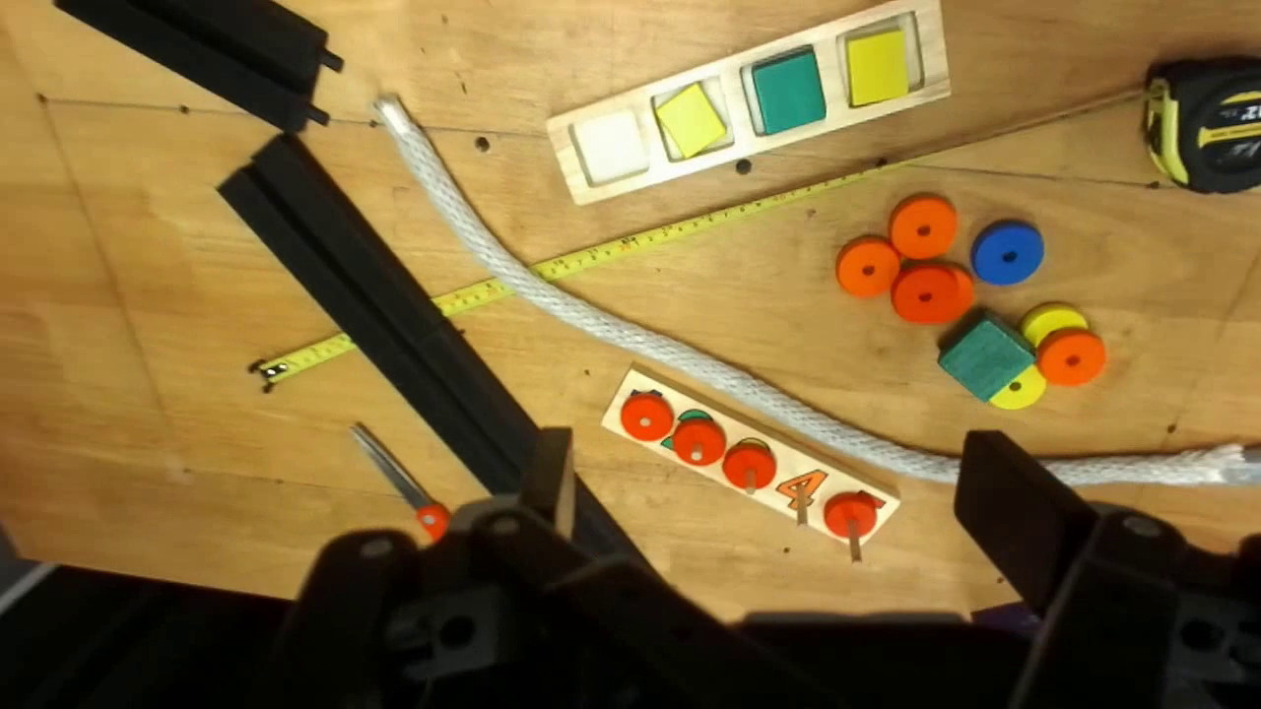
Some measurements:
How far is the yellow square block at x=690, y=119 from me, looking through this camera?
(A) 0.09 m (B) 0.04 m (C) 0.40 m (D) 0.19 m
C
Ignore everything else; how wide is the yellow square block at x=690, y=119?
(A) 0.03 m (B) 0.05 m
A
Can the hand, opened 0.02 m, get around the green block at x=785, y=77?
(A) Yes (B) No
B
